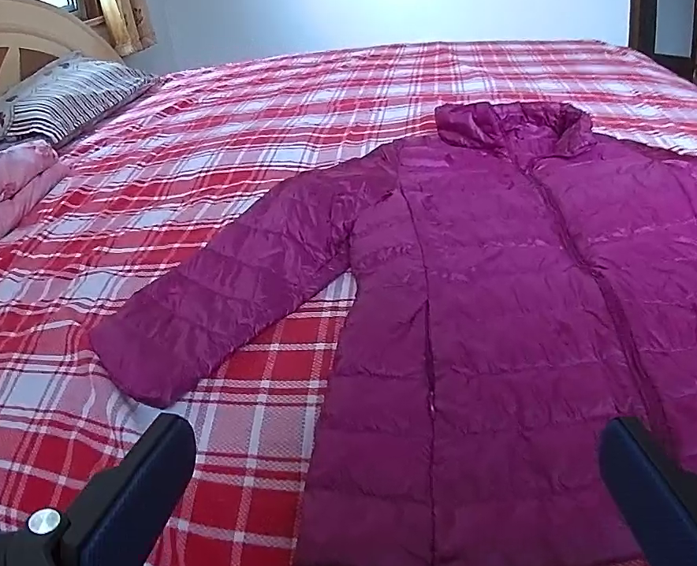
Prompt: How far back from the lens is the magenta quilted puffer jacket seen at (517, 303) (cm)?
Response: It's roughly 36.3 cm from the lens.

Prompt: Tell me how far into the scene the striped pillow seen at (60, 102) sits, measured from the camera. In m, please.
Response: The depth is 1.044 m.

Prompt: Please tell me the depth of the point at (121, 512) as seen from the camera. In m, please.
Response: The camera is 0.074 m from the point at (121, 512).

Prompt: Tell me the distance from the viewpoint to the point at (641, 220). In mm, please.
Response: It's about 411 mm away.

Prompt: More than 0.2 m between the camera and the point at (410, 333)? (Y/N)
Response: Y

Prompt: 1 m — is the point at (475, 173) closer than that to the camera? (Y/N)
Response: Y

